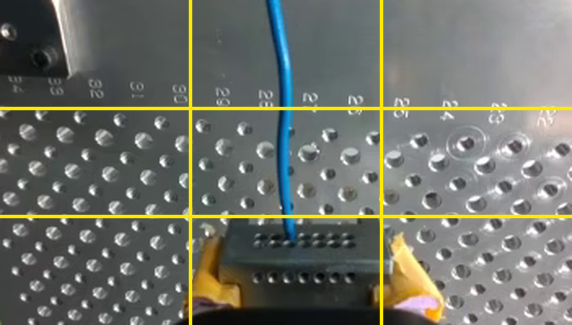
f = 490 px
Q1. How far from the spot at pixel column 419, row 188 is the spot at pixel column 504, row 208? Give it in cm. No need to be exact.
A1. 4 cm.

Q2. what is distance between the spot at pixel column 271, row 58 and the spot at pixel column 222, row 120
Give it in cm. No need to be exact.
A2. 4 cm.

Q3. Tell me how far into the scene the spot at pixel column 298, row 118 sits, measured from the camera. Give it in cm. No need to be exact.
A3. 22 cm.

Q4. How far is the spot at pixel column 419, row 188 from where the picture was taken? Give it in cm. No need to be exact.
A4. 23 cm.

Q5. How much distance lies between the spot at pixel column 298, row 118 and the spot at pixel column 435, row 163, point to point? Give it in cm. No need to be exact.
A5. 7 cm.

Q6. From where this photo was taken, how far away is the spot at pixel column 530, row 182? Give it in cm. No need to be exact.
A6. 22 cm.

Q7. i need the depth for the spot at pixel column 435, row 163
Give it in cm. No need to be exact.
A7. 22 cm.

